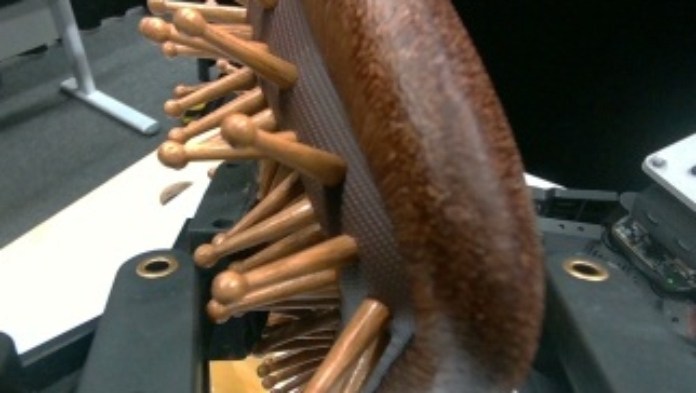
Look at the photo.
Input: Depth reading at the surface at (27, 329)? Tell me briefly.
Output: It's roughly 35.7 centimeters from the lens.
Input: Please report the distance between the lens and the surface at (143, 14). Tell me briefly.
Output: Close to 233.4 centimeters.
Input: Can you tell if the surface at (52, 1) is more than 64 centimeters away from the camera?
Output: yep
